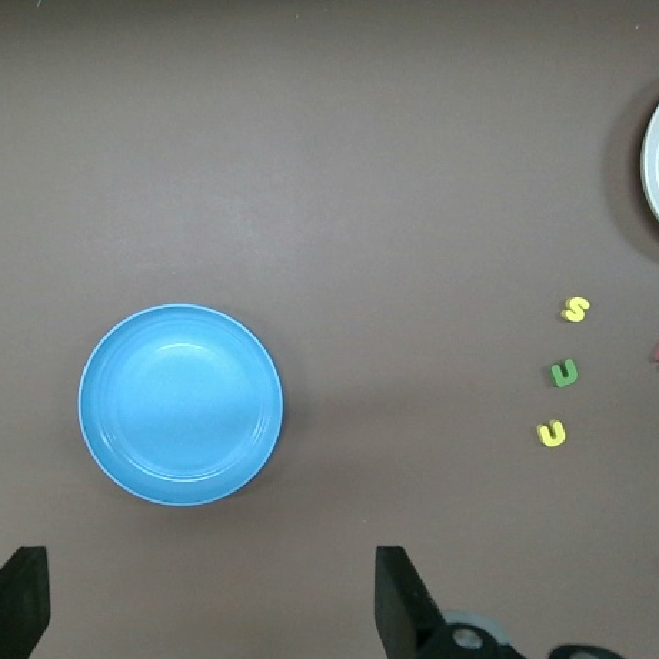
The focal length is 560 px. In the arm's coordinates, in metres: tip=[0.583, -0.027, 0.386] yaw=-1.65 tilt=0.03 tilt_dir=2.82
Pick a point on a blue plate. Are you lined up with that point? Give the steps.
Blue plate: pixel (179, 386)
Going straight down, the gripper lands at: (241, 368)
Error right in the picture ≈ -0.062 m
Error up in the picture ≈ -0.018 m
Picture right, in the arm's axes = (cos(yaw), sin(yaw)) = (cos(-1.65), sin(-1.65)) = (-0.079, -0.997)
Picture up, in the arm's axes = (-sin(yaw), cos(yaw)) = (0.997, -0.079)
Move = error right × picture right + error up × picture up = -0.062 × (-0.079, -0.997) + (-0.018) × (0.997, -0.079) = (-0.013, 0.063) m
Goal = tip + move = (0.583, -0.027) + (-0.013, 0.063) = (0.570, 0.036) m
Distance to move = √((-0.013)² + 0.063²) = 0.064 m
Lined up (within 0.02 m)? 0.064 ≥ 0.02, so no
